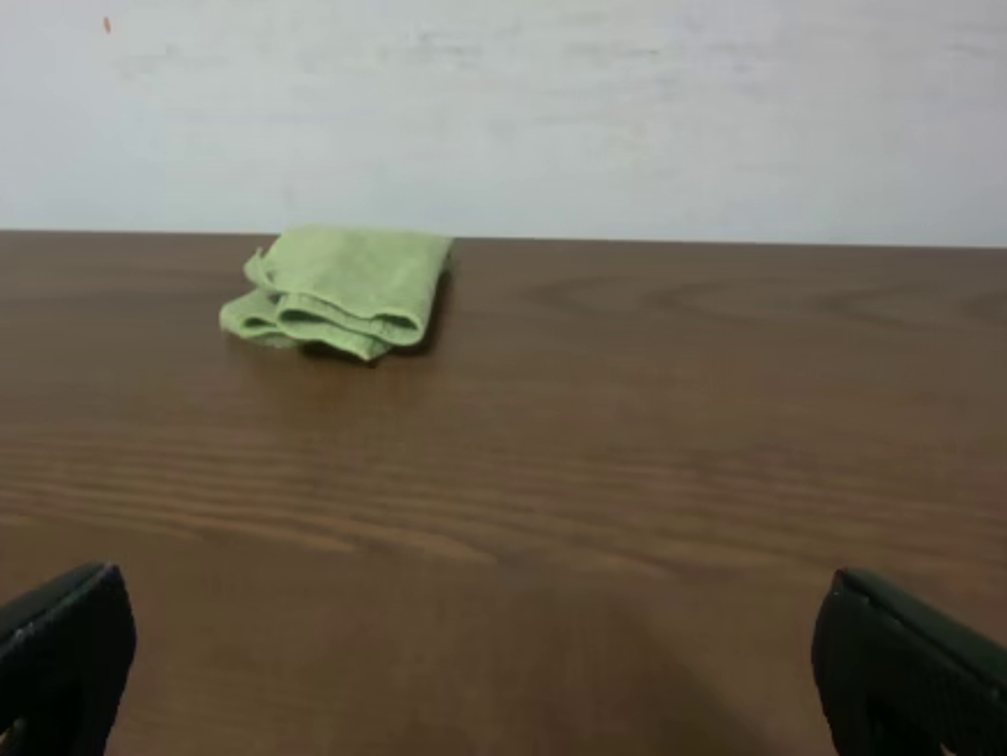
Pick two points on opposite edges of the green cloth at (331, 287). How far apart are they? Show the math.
Physical size ≈ 12.5 cm
Endpoints: (247, 276), (432, 301)
Apparent size = √((432 - 247)² + (301 - 276)²) = 187 px
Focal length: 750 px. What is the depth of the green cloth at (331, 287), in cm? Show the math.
Distance from the camera = focal length × physical size / apparent size = 750 × 12.5 / 187 = 50.1 cm
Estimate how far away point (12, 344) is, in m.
0.51
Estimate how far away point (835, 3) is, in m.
0.53
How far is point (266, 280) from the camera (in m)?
0.48
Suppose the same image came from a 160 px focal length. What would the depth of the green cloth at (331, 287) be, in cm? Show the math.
Distance from the camera = focal length × physical size / apparent size = 160 × 12.5 / 187 = 10.7 cm
